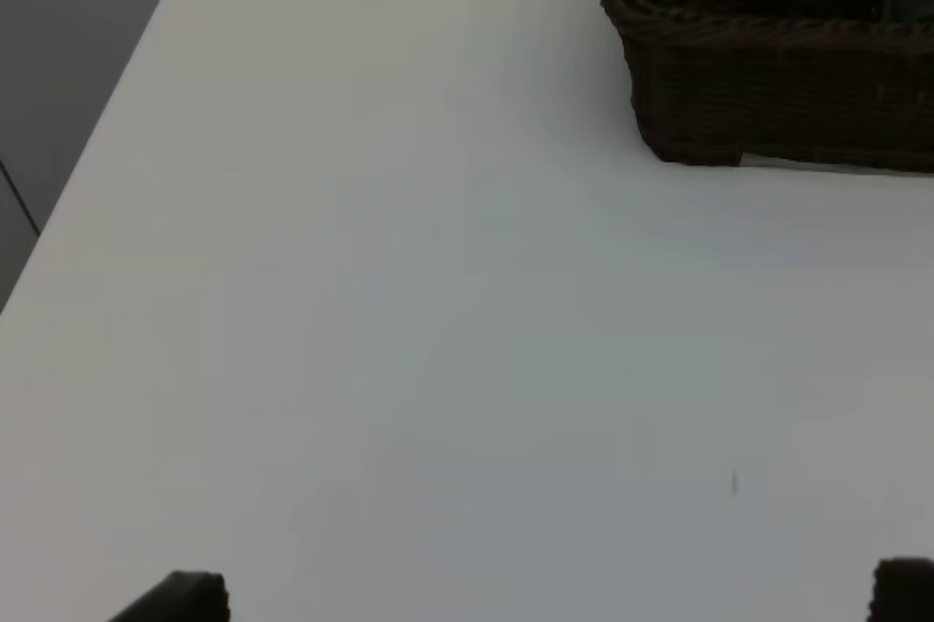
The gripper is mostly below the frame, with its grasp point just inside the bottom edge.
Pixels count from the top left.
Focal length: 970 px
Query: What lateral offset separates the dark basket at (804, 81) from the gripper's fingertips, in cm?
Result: right 13.4 cm
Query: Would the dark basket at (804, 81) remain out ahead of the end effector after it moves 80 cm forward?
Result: no
